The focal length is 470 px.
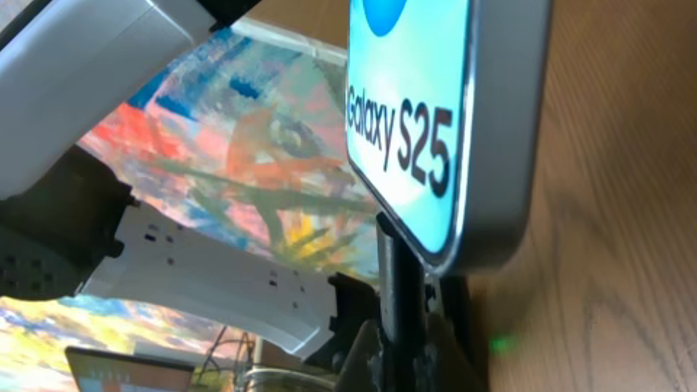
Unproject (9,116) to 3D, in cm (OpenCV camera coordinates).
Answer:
(-17.7, -4.2, 26.0)

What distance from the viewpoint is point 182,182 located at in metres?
1.173

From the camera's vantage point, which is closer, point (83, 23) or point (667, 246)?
point (83, 23)

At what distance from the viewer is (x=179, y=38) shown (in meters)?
0.232

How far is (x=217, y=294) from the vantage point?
39.4cm

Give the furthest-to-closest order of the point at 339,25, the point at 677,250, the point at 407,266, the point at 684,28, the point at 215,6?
the point at 339,25
the point at 684,28
the point at 677,250
the point at 215,6
the point at 407,266

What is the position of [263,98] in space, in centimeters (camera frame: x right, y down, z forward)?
(-17.1, -20.1, 97.4)

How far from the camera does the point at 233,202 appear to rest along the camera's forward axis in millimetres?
1237

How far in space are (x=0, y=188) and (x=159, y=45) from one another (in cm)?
13.7

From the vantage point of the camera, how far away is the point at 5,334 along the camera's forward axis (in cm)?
180.7

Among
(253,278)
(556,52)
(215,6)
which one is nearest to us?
(215,6)

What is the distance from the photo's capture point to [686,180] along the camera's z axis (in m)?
0.295

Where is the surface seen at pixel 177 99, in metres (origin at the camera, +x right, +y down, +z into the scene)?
(-0.342, -0.196, 0.977)

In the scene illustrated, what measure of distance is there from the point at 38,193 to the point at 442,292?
1.241ft

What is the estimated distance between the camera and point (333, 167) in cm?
114.2

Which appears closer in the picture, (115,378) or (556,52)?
(556,52)

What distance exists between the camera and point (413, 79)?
2.11 inches

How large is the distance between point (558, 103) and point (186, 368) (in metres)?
1.560

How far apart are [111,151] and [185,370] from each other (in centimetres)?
87.2

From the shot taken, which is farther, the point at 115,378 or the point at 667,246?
the point at 115,378

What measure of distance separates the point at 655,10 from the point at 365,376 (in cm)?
40.1

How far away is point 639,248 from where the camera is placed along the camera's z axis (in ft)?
1.048

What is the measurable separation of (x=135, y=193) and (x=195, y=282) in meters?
0.918
